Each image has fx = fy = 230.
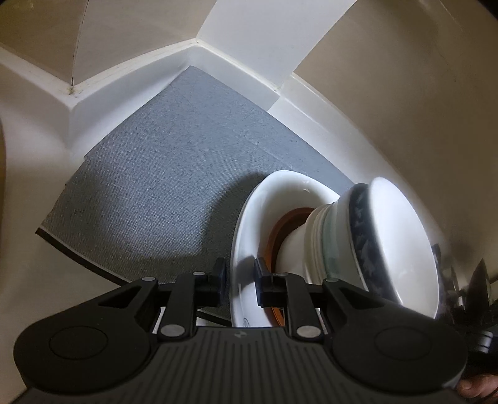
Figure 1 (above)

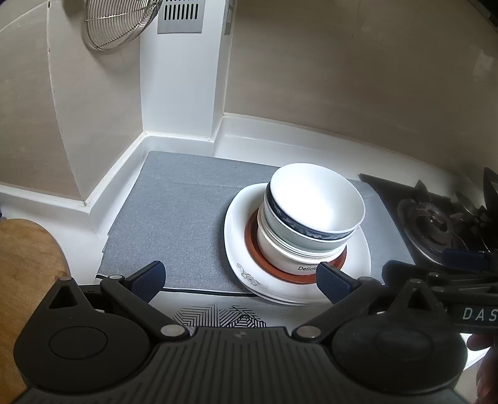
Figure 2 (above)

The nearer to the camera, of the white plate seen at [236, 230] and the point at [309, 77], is the white plate seen at [236, 230].
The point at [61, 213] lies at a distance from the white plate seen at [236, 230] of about 27 centimeters.
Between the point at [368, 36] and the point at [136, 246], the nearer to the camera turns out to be the point at [136, 246].
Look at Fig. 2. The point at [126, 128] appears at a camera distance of 36 centimeters.
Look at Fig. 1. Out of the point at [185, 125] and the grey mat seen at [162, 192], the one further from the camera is the point at [185, 125].
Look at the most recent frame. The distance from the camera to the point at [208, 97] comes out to 39 centimeters.
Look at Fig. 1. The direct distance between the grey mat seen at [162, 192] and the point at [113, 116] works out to 10 centimeters.
